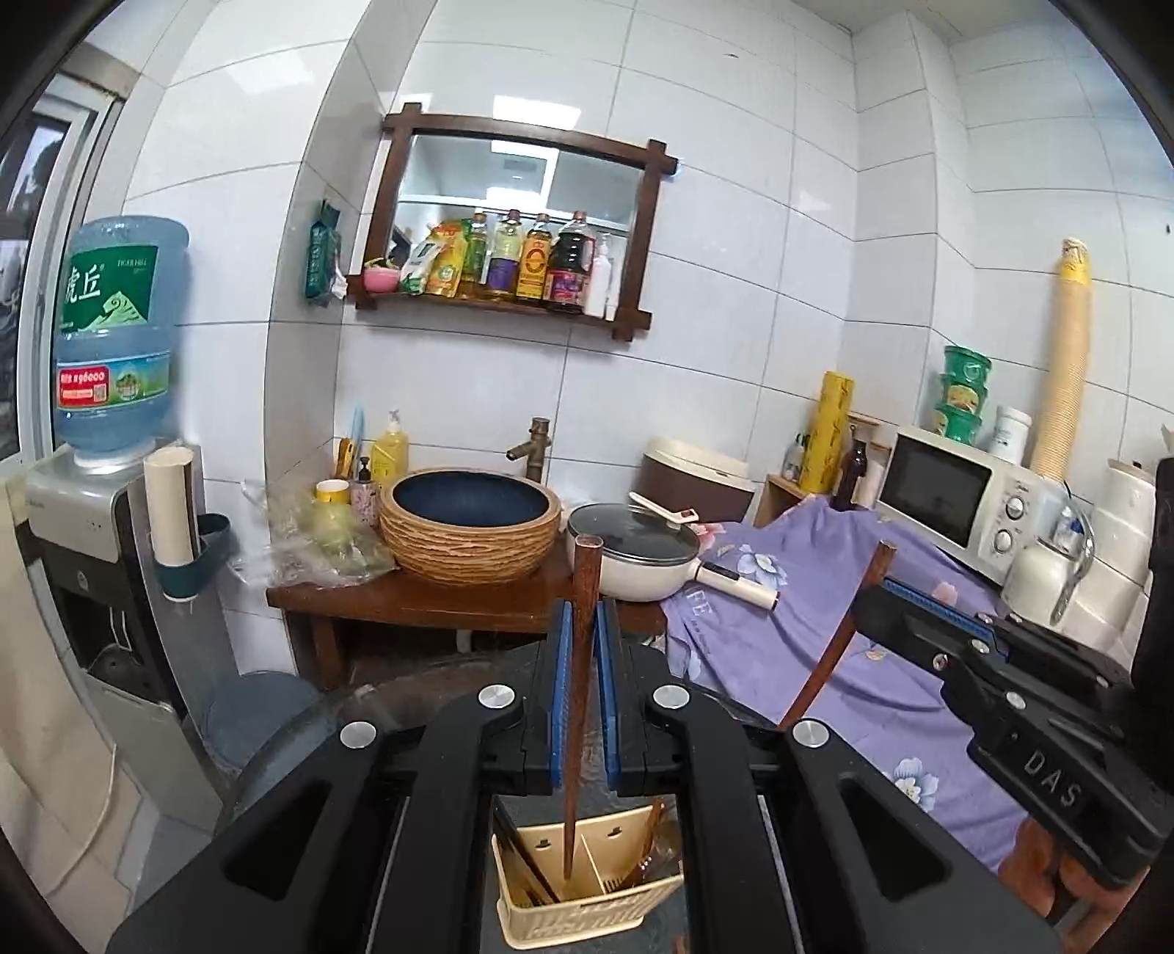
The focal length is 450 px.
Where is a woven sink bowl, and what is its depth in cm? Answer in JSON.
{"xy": [470, 533], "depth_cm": 76.7}
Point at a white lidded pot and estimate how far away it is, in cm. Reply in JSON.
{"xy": [639, 562], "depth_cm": 83.2}
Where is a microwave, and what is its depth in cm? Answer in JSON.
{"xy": [954, 492], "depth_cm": 77.8}
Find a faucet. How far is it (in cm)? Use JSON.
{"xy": [536, 445], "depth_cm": 108.8}
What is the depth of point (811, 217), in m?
1.112
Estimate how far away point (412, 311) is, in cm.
100.7
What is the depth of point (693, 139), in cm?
97.4
